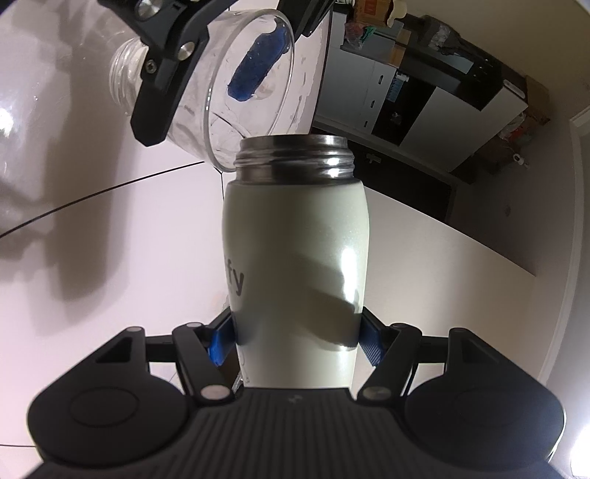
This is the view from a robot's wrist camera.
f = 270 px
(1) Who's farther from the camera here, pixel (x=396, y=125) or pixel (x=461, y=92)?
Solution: Pixel (x=396, y=125)
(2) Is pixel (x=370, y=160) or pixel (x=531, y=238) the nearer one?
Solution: Pixel (x=531, y=238)
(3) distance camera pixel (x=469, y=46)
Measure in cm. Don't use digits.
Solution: One hundred forty-six centimetres
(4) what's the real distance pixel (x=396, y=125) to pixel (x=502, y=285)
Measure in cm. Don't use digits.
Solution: Two hundred two centimetres
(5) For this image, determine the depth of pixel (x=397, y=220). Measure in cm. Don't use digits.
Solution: One hundred forty-three centimetres
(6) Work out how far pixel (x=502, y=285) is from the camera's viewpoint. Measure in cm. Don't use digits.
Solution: One hundred thirty-eight centimetres
